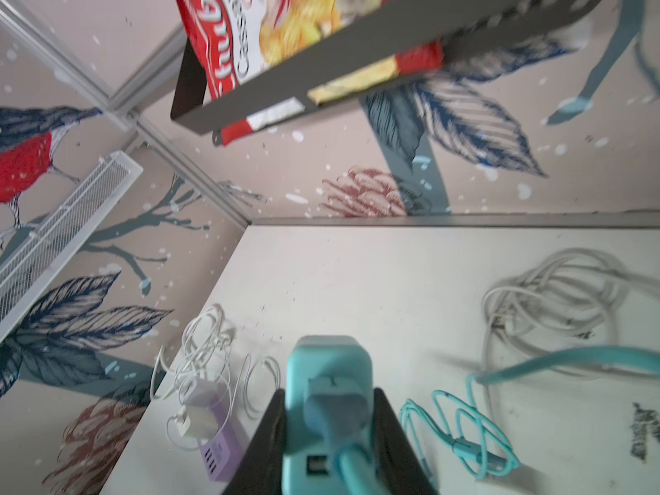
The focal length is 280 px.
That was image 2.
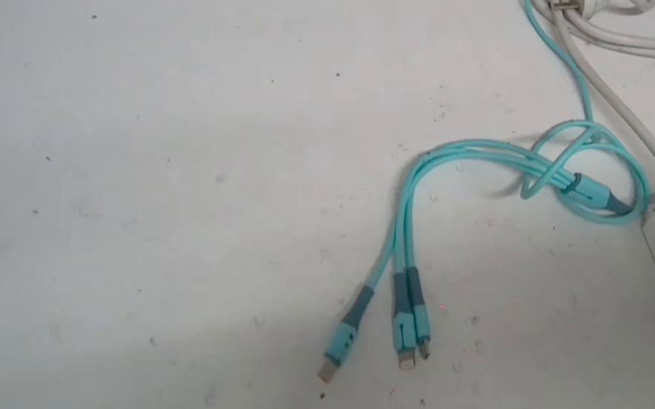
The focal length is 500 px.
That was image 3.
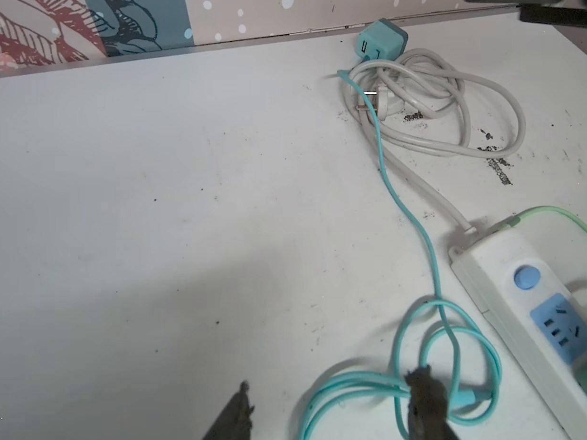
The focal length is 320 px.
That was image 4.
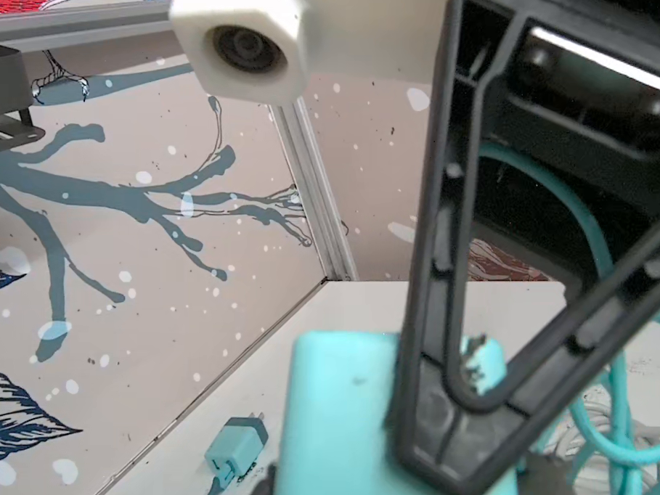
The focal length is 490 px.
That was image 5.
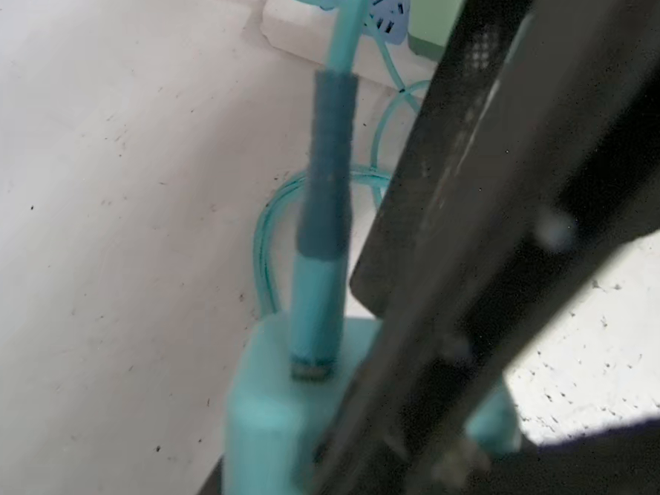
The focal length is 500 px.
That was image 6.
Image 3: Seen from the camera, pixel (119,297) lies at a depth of 227 mm.
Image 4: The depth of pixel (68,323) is 203 mm.
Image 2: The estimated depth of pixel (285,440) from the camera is 73 mm.
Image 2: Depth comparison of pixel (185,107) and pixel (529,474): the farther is pixel (185,107).
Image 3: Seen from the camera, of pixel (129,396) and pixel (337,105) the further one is pixel (337,105).
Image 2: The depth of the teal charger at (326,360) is 82 mm.
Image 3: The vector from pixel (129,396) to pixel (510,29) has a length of 286 mm.
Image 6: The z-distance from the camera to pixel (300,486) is 69 mm.
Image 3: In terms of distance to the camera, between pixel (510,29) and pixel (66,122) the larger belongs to pixel (510,29).
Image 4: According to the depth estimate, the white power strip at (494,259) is 212 mm from the camera.
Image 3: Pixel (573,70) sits 301 mm from the camera.
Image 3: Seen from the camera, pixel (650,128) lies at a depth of 276 mm.
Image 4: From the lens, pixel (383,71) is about 338 mm away.
